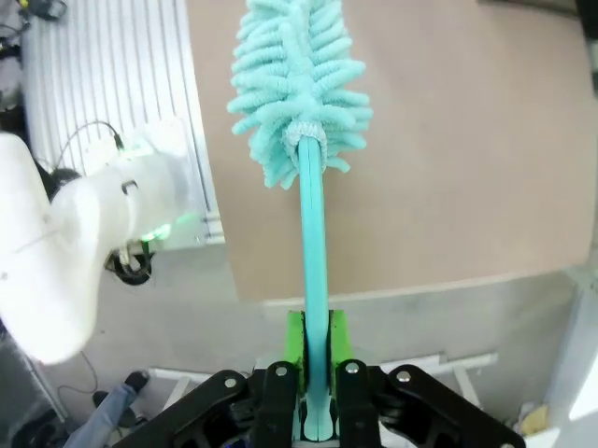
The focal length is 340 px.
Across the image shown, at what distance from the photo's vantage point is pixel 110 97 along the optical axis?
1.678ft

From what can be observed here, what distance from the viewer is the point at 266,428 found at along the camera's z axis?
78mm

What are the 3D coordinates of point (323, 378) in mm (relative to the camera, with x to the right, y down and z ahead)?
(14, 58, 127)

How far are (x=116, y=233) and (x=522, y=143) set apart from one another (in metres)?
0.541

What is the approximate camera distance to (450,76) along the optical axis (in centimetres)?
37.0

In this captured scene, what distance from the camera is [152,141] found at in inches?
20.82

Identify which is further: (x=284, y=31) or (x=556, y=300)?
(x=556, y=300)

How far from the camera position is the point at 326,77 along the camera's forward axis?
14.5cm

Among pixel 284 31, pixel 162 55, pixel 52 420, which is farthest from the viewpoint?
pixel 52 420

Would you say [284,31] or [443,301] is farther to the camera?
[443,301]

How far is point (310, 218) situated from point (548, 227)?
45.7 centimetres

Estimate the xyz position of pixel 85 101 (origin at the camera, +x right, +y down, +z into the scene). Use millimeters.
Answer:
(-377, -245, 523)

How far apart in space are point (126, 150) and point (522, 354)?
5.972 feet

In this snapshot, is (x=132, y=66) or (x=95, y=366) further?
(x=95, y=366)

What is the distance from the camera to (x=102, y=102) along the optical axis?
51.8 centimetres

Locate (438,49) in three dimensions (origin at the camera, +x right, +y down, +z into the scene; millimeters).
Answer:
(190, -234, 361)

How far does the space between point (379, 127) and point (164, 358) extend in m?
1.606

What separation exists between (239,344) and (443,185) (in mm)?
1260

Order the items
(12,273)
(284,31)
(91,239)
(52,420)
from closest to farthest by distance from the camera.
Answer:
1. (284,31)
2. (12,273)
3. (91,239)
4. (52,420)

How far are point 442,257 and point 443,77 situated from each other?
0.248m

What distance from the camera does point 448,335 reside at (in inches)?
54.78

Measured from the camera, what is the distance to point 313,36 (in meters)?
0.150

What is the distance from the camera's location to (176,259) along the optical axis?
1378mm
